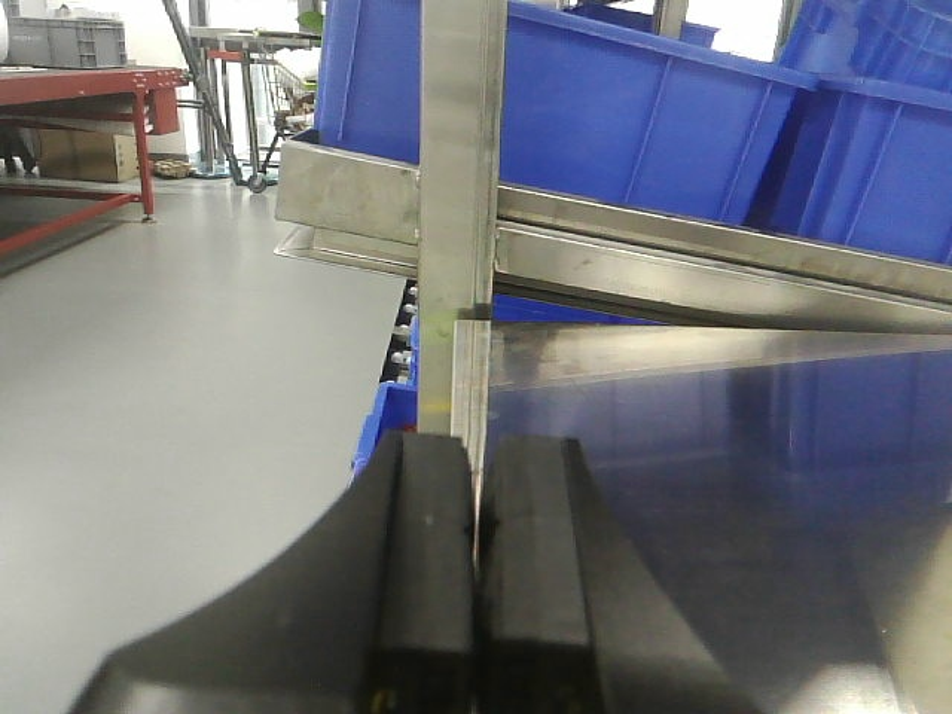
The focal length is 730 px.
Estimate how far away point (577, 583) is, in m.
0.079
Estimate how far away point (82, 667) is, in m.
1.254
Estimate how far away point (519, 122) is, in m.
0.695
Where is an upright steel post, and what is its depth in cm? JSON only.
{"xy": [460, 180], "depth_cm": 57.8}
